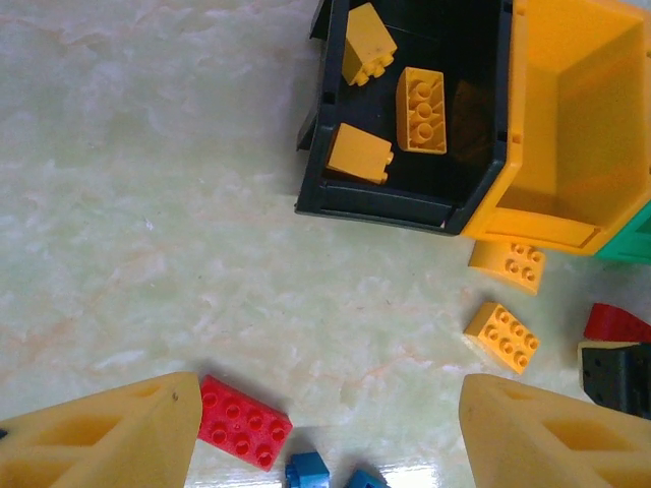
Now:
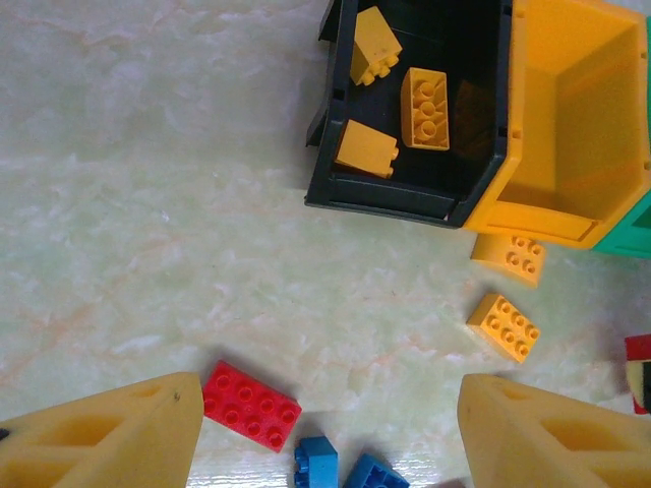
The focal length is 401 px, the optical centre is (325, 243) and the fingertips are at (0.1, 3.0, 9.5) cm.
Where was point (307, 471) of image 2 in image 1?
out of view
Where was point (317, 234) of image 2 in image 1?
[309, 242]
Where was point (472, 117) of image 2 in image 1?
[470, 119]
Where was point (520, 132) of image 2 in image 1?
[520, 136]
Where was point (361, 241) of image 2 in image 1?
[355, 249]
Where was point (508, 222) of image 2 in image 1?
[507, 228]
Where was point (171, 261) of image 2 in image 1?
[155, 272]
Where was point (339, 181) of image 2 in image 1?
[330, 188]
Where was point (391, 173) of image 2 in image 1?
[385, 178]
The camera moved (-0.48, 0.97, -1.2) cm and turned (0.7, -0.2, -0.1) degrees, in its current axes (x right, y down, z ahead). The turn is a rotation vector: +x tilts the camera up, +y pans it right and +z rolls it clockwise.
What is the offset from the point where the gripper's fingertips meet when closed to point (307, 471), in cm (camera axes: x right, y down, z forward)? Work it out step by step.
In image 1: out of view, so can't triangulate
Depth ≈ 25.6 cm
Right of the camera ≈ -1.1 cm
Down from the camera ≈ 14.7 cm
From the fingertips = (right, down, depth) - fingertips = (-1.1, 14.7, 25.6) - (0.1, 3.0, 9.5) = (-1.2, 11.7, 16.1) cm
Between the fingers? no
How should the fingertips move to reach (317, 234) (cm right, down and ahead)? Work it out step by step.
In image 1: (309, 242)
Lens distortion: small
Without the rotation = (309, 242) rotated by (-0.7, 0.2, 0.1) degrees = (310, 247)
Shift in y = 247 - 234 = 13 px
Pixels from centre = 247 - 243 = 4 px
Depth = (focal length * move down - pixels from centre * move ahead) / shift = (401 * 0.97 - 4 * (-1.2)) / 13 = (388.97 - (-4.8)) / 13 = 393.77 / 13 = 30.3 cm
Right of the camera = (x - centre x) * depth / focal length = (317 - 325) * 30.3 / 401 = -0.6 cm
Down from the camera = (y - centre y) * depth / focal length = (234 - 243) * 30.3 / 401 = -0.7 cm
From the fingertips = (right, down, depth) - fingertips = (-0.6, -0.7, 30.3) - (0.1, 3.0, 9.5) = (-0.7, -3.7, 20.8) cm
Between the fingers? no
